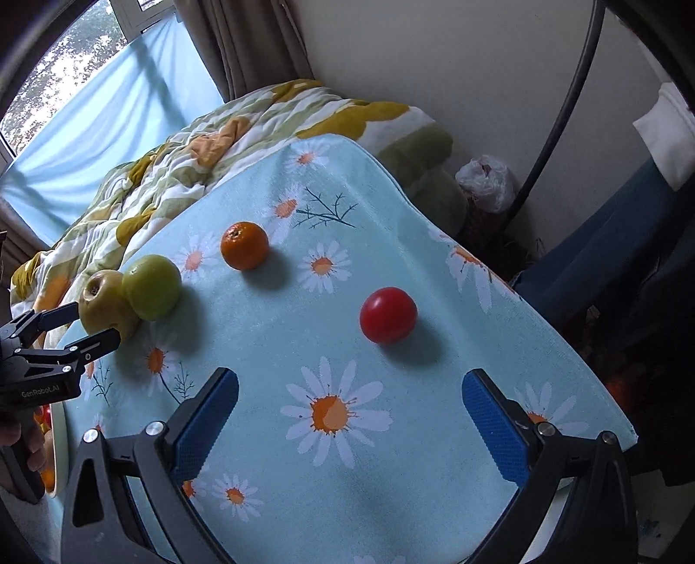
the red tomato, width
33 millimetres.
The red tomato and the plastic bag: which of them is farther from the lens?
The plastic bag.
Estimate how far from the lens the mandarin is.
177 millimetres.
